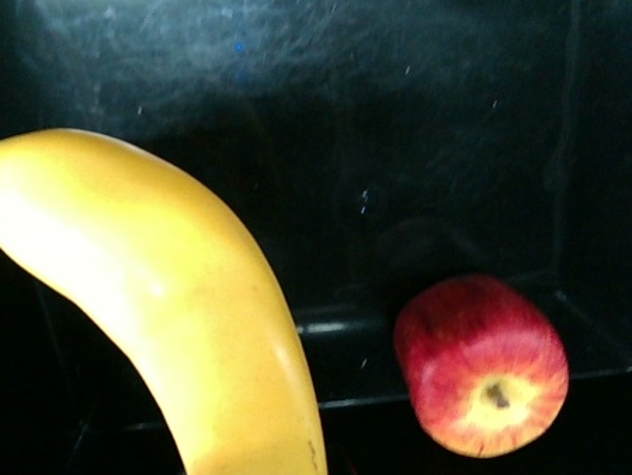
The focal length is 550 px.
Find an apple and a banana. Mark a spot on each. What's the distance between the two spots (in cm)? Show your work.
Apple: at (481, 356), depth ≈ 20.8 cm
Banana: at (100, 218), depth ≈ 10.8 cm
Offset in the image plane ≈ 11.6 cm
Depth offset = 20.8 − 10.8 = 10.0 cm
Straight-line distance = √(offset in the image plane² + depth offset²) = √(11.6² + 10.0²) = 15.3 cm
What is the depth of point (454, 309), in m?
0.225
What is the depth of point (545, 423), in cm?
22.1
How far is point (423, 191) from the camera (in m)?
0.243
